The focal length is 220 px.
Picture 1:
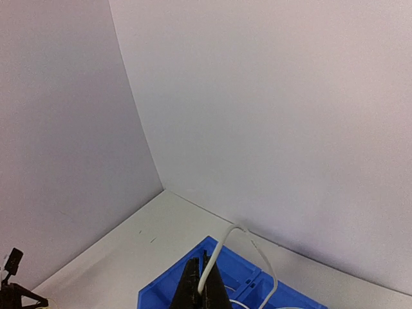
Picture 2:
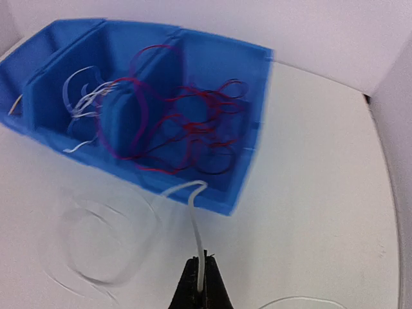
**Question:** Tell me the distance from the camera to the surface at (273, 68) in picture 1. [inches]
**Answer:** 12.9

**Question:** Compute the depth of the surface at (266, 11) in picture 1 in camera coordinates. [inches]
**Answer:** 11.1

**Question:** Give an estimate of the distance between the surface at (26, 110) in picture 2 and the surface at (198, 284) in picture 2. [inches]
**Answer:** 12.4

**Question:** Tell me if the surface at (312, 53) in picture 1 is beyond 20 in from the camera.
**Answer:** no

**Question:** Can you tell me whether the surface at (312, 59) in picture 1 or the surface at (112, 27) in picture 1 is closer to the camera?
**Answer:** surface at (312, 59) in picture 1

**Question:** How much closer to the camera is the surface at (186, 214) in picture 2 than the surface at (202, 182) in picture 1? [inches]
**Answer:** 14.8

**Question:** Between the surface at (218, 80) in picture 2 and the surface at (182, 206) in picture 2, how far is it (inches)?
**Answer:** 9.3

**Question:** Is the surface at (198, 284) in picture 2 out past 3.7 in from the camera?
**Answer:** no

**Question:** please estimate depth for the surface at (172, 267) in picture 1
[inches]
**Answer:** 16.9

